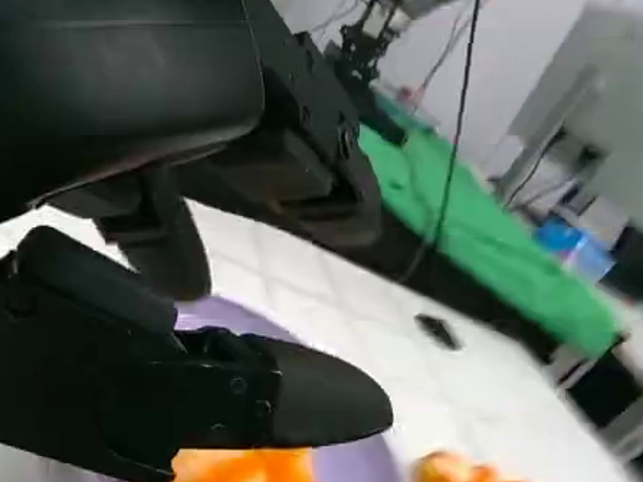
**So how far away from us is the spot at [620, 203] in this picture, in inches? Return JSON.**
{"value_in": 42.2}

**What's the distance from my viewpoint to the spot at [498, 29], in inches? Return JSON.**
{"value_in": 69.7}

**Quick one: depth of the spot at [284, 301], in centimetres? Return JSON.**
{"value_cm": 47.5}

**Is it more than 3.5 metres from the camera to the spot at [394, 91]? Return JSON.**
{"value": false}

